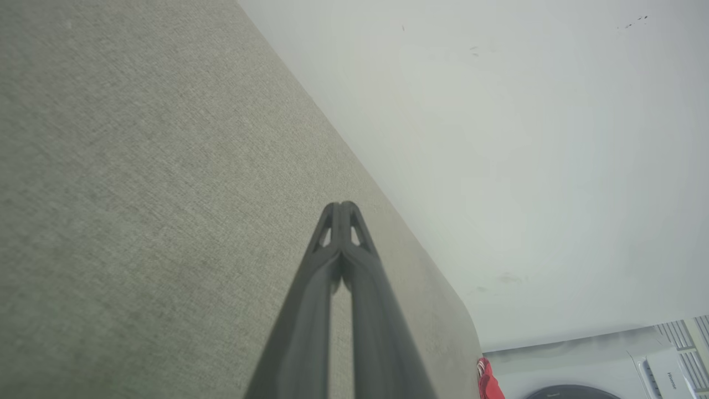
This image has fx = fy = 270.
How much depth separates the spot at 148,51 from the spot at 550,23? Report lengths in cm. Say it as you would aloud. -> twenty-eight centimetres
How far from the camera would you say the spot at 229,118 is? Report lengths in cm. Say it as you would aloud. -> twenty-three centimetres
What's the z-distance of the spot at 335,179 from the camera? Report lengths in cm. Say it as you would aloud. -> thirty-five centimetres
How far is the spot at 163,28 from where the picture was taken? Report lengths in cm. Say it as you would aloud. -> twenty-one centimetres
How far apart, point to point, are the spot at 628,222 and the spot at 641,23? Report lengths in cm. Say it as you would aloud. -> fifty-two centimetres
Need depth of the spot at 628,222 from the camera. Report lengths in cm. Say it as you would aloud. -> seventy-one centimetres
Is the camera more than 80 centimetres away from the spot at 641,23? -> no
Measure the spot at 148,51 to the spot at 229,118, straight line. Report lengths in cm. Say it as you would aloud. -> seven centimetres
